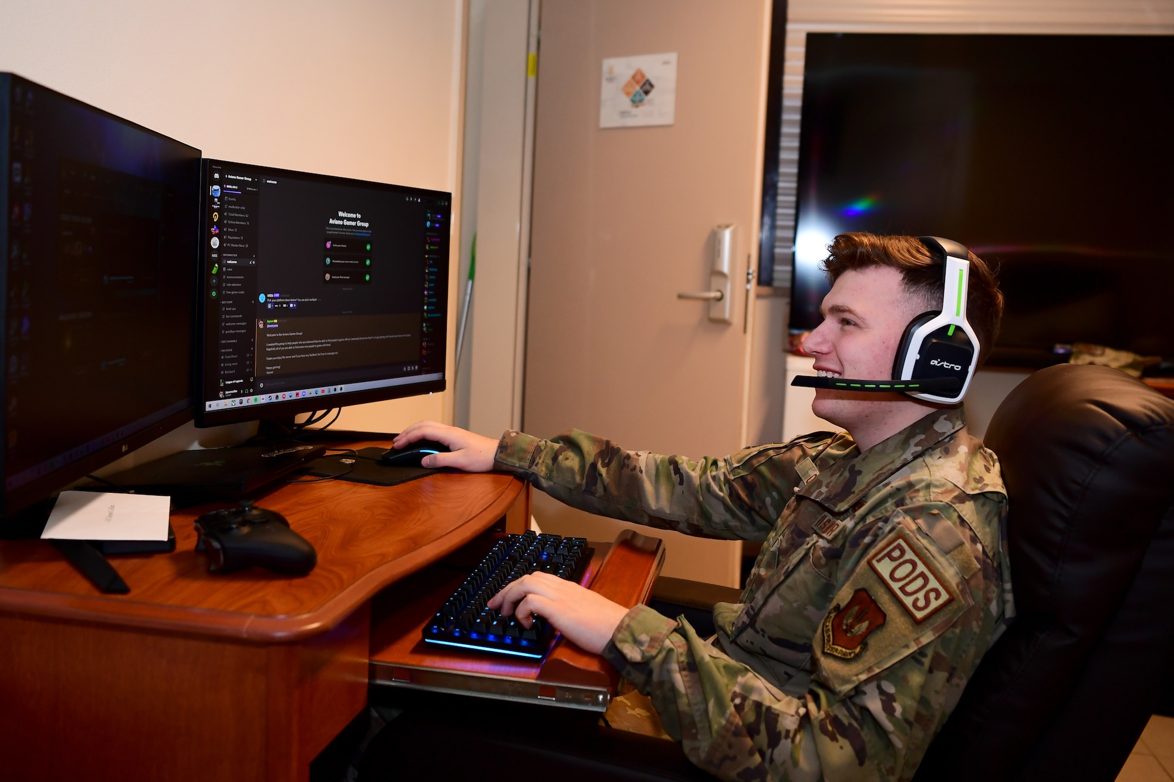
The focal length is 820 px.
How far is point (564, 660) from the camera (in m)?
0.906
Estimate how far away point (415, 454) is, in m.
1.391
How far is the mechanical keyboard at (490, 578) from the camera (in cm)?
103.2
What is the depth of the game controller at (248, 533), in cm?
83.0
